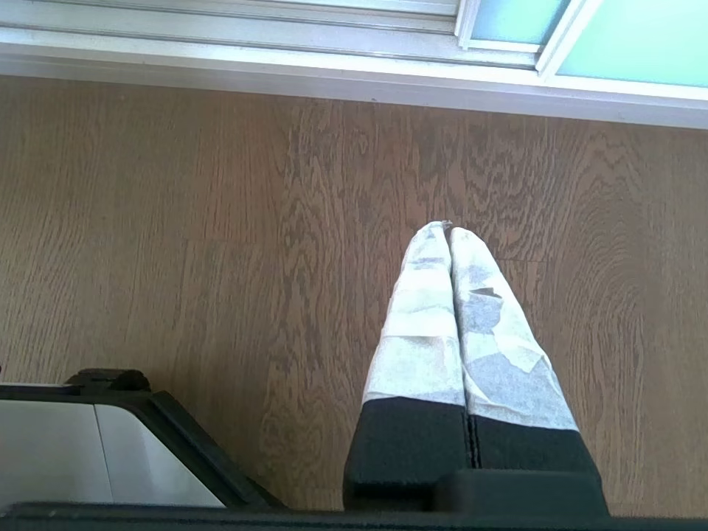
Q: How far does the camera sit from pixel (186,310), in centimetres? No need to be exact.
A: Somewhere near 68 cm.
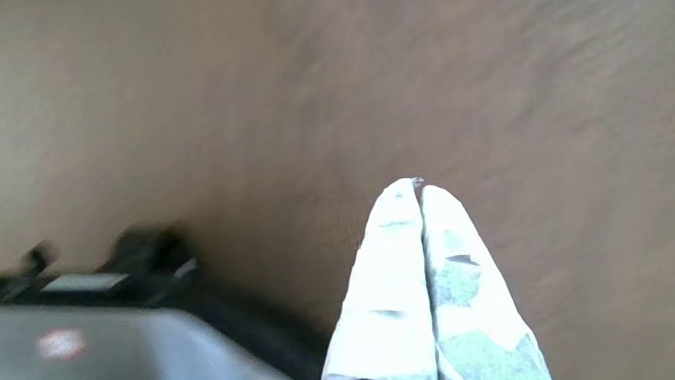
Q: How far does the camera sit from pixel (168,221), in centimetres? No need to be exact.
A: Somewhere near 74 cm.
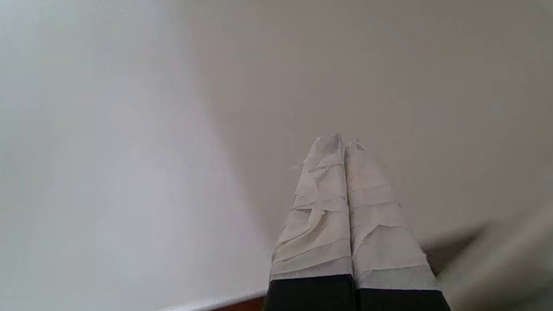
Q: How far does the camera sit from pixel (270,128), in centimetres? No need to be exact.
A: Somewhere near 37 cm.
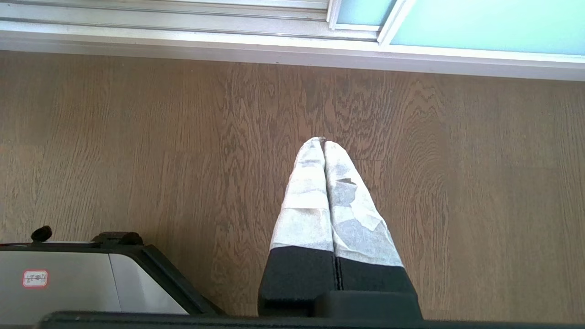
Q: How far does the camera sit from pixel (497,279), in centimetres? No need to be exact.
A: Somewhere near 67 cm.
